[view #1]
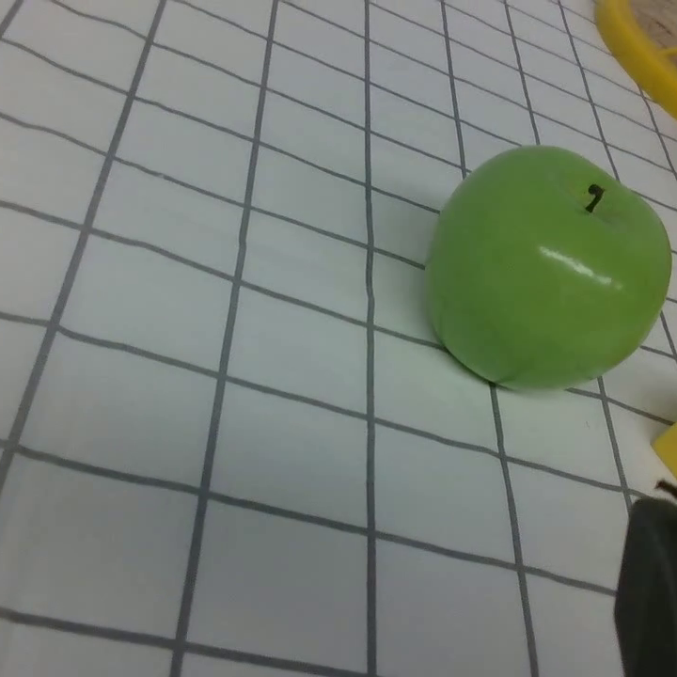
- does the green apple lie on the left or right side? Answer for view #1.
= right
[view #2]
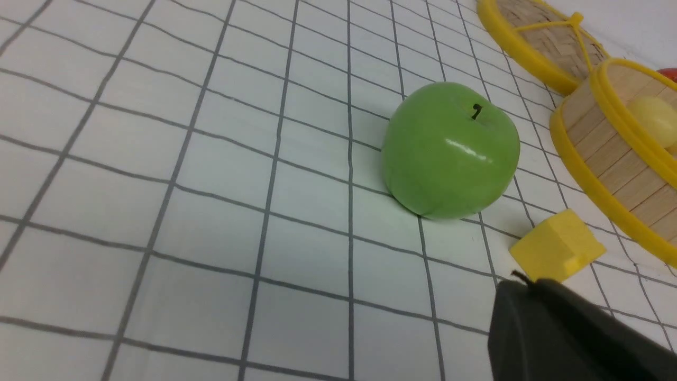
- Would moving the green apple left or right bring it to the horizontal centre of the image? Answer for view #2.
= left
